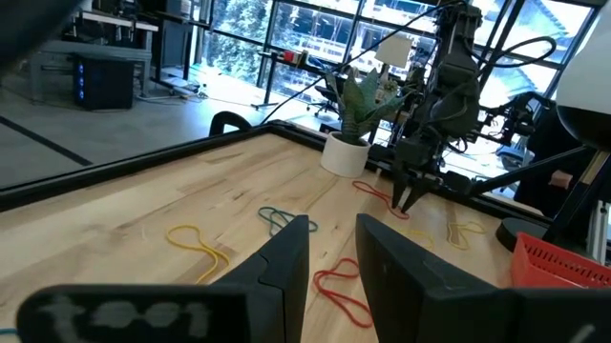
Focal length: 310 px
| forward TCP travel left to the red strip at <331, 294> (centimeters) | 17.6 |
| the red strip at <331, 294> height off gripper centerline, wrist view (centimeters) | down 18.3 |
